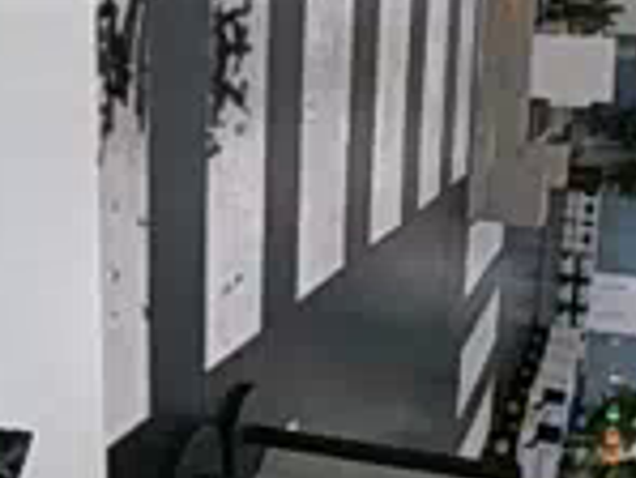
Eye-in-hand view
(1) Need depth of the spot at (450, 309) from the camera.
A: 3.3 meters
B: 6.4 meters
Solution: B
(2) So how far away from us is the spot at (450, 202) in this picture?
A: 6.0 meters
B: 9.8 meters
Solution: A
(3) Which one is more in the foreground, the spot at (382, 236) or the spot at (117, 134)?
A: the spot at (382, 236)
B: the spot at (117, 134)
Solution: B
(4) Camera distance of the spot at (241, 343)?
A: 2.9 meters
B: 1.5 meters
Solution: A
(5) What depth would a depth sensor at the camera report for the spot at (544, 134)?
A: 4.6 meters
B: 9.5 meters
C: 19.7 meters
Solution: B
(6) Tell me how far into the scene the spot at (275, 125) sits, measured from the camera.
A: 3.0 meters
B: 0.5 meters
C: 1.6 meters
D: 0.9 meters
Solution: A
(7) What is the true 3D distance from the spot at (275, 125) to the spot at (382, 236)?
A: 1.1 meters
B: 1.5 meters
Solution: B
